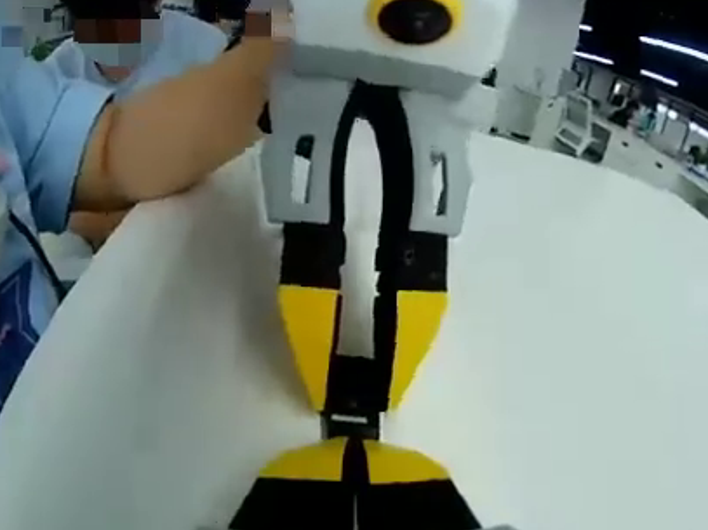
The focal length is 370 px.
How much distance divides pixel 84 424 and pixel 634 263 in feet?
1.406

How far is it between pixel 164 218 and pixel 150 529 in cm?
20.8

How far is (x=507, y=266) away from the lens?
0.782 ft

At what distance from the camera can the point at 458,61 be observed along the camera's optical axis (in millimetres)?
98

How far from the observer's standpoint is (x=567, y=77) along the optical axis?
290.1 cm

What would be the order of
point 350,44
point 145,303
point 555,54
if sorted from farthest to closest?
point 555,54 → point 145,303 → point 350,44

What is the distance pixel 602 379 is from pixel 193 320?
8.46 inches

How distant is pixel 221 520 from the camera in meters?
0.090

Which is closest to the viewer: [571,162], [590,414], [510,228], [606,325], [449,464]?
[449,464]

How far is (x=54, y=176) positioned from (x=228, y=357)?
0.206 meters

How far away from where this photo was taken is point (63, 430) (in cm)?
10.0

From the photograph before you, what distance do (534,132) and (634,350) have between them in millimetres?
3889

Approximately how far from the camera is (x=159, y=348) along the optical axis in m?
0.145

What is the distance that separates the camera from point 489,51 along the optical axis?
0.305ft

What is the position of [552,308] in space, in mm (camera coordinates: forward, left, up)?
(206, -125, -26)

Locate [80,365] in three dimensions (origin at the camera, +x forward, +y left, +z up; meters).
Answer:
(0.128, 0.124, -0.044)

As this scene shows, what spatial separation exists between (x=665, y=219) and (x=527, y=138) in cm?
377.6

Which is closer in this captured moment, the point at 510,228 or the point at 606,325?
the point at 606,325

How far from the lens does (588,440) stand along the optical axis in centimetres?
12.7

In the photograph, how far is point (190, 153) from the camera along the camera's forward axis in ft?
0.785

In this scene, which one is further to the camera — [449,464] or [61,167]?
[61,167]

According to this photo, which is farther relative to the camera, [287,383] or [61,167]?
[61,167]

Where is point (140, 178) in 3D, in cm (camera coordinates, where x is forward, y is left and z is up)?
(23.8, 16.2, 6.8)
